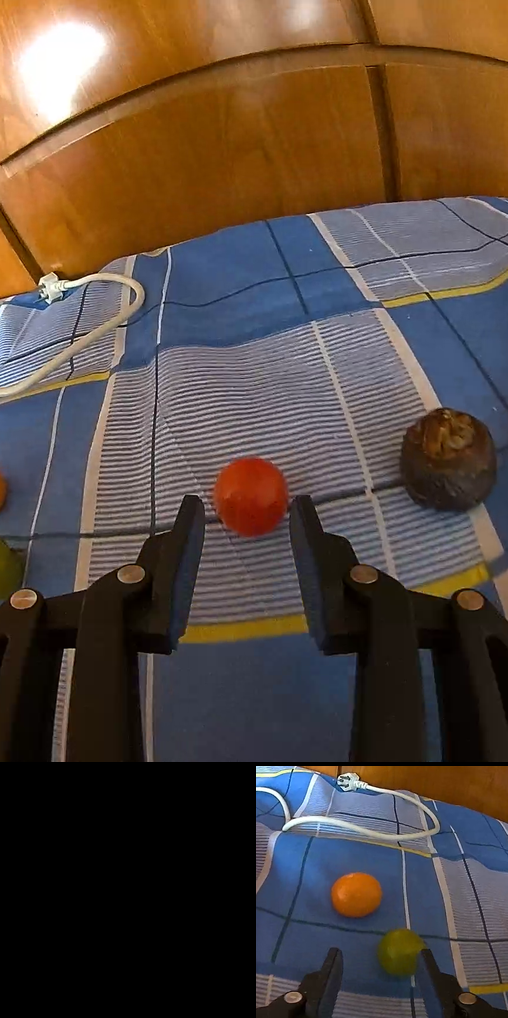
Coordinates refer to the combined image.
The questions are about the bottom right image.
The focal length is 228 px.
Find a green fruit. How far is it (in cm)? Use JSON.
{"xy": [400, 952], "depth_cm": 13.8}
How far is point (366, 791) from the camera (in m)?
0.330
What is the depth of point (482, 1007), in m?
0.069
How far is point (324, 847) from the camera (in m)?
0.211
